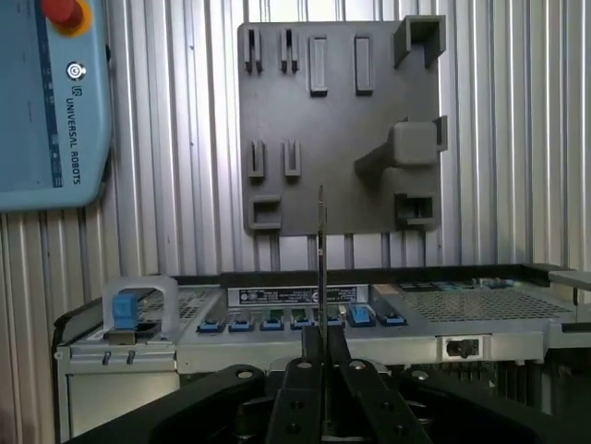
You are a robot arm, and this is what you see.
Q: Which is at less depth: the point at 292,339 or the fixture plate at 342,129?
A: The point at 292,339, by the look of it.
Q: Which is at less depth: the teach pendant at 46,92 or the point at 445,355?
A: The point at 445,355, by the look of it.
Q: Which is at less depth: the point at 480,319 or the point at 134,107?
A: The point at 480,319, by the look of it.
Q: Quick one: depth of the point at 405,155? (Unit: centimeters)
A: It's roughly 23.9 cm from the lens.
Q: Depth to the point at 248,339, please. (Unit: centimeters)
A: Maybe 22.0 cm.
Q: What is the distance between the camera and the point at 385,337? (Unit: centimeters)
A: 22.0 cm or so.
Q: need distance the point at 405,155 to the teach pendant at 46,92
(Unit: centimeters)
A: I get 32.9 cm.
